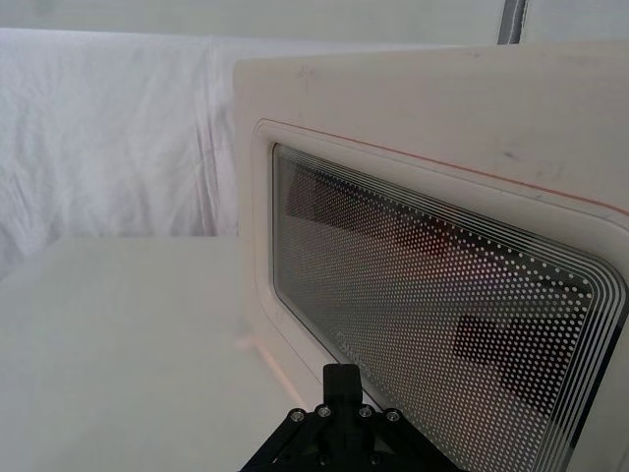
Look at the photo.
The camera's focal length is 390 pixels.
Kindly provide the distance between the spot at pixel 121,302 and the spot at pixel 247,218.
A: 70.8cm B: 12.7cm C: 39.9cm D: 22.5cm
Answer: D
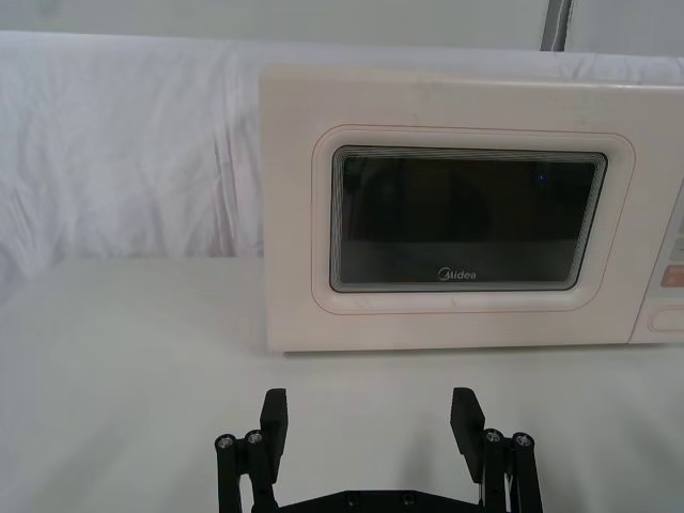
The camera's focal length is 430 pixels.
Kindly provide the distance between the spot at pixel 394,265 and the spot at pixel 544,383.
A: 17.1cm B: 3.5cm C: 6.0cm D: 10.1cm
Answer: A
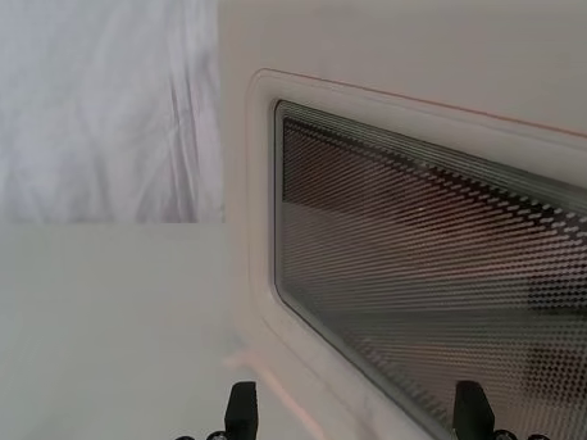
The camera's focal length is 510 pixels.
Kindly provide the distance between the spot at pixel 124,227 and the spot at pixel 336,385.
A: 79.5cm B: 148.6cm C: 42.5cm
Answer: C
